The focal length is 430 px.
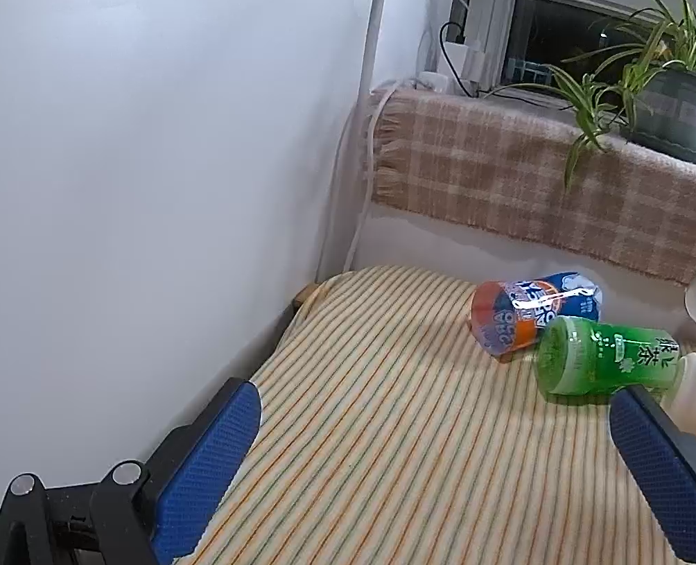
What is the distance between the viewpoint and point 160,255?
0.272 metres

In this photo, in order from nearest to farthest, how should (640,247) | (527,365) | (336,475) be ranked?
(336,475) → (527,365) → (640,247)

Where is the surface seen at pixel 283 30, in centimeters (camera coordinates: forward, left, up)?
(30.1, 6.1, 20.1)

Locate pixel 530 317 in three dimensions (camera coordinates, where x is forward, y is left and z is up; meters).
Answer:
(0.327, -0.149, -0.030)

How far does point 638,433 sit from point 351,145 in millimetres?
439

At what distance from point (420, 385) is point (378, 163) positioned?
0.267m

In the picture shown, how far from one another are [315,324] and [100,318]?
7.73 inches

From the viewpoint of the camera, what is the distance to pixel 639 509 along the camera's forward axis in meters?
0.205

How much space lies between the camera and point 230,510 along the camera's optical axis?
217 millimetres

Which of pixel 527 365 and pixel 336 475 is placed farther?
pixel 527 365

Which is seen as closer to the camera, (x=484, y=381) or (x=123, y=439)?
(x=123, y=439)

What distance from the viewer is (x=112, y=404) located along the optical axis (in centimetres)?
25.6

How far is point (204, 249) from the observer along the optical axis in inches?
12.39

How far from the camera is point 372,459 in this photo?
0.844 ft

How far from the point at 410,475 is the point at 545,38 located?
115.8 centimetres

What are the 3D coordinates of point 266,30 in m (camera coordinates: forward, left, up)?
(0.283, 0.071, 0.190)

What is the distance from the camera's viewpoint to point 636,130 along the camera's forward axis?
430 mm

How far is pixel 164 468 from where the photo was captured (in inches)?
3.08

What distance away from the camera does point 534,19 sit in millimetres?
926

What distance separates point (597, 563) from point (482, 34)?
113.4 cm

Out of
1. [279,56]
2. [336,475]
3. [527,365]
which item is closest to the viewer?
[336,475]

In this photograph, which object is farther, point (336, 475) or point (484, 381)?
point (484, 381)

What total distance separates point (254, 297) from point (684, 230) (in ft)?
1.480
